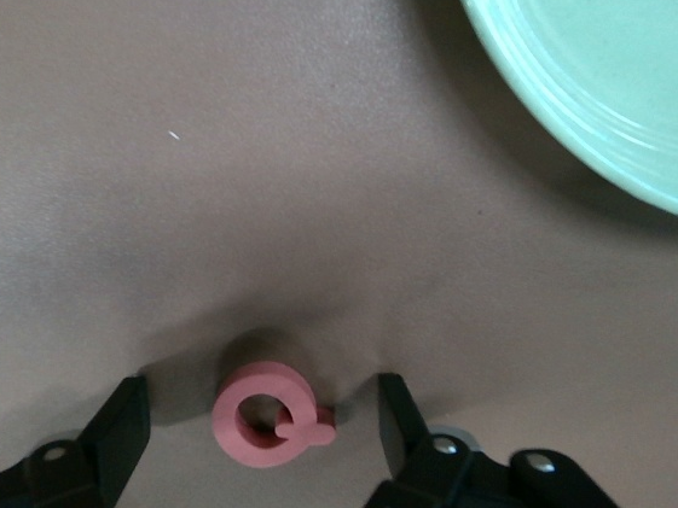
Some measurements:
How far sideways must you move the gripper to be aligned with the mint green plate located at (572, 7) (cm)?
Answer:
The off-center distance of the mint green plate from the gripper centerline is 8.5 centimeters right.
How far above or below the gripper's pointing line is the mint green plate in the wrist camera image (cm)?
Answer:
According to the wrist camera, the mint green plate sits relative to the claw's center line at 12.0 centimeters up.
Tell me the distance between the camera and the mint green plate. Answer in cm.
Answer:
The scene depth at the mint green plate is 12.3 centimeters.
